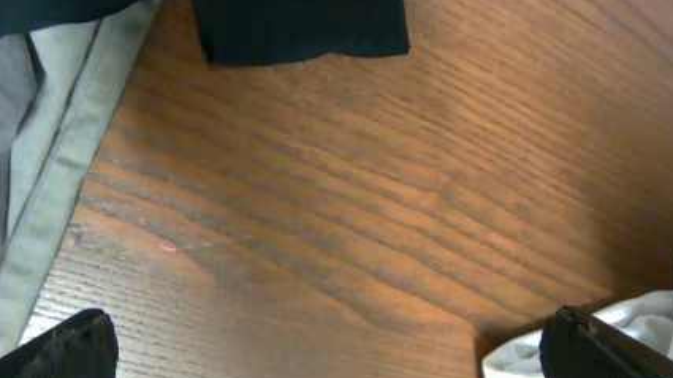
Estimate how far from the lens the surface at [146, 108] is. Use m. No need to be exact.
0.21 m
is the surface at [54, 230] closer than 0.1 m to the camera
no
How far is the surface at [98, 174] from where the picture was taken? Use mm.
207 mm
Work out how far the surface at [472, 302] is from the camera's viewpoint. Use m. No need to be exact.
0.27 m
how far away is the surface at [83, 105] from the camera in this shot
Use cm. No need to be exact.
20 cm
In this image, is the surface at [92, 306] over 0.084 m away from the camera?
yes
